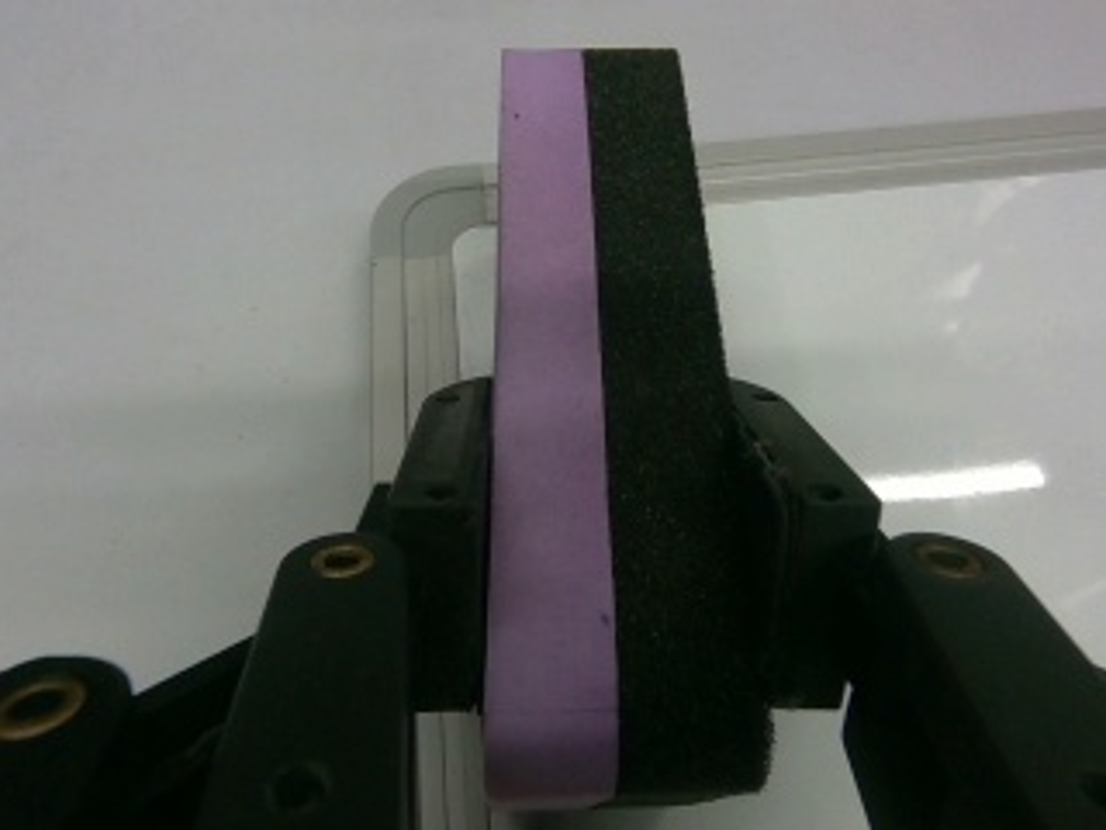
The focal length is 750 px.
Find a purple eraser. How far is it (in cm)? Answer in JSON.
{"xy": [551, 689], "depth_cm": 6.8}
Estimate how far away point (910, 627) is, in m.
0.061
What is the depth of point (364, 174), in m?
0.188
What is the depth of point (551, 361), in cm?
8.0
